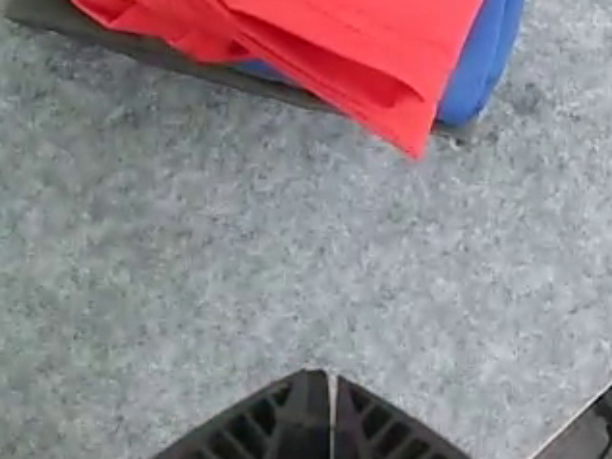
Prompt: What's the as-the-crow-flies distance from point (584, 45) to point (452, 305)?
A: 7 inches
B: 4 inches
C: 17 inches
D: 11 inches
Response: B: 4 inches

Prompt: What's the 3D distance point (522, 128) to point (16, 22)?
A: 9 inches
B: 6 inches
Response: B: 6 inches

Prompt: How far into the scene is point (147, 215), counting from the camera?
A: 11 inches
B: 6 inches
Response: A: 11 inches

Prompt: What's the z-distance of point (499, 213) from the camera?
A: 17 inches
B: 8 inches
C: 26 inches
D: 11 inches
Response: D: 11 inches

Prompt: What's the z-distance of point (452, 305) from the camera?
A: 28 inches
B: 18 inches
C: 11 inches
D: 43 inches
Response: C: 11 inches

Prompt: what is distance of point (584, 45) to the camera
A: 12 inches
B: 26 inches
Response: A: 12 inches

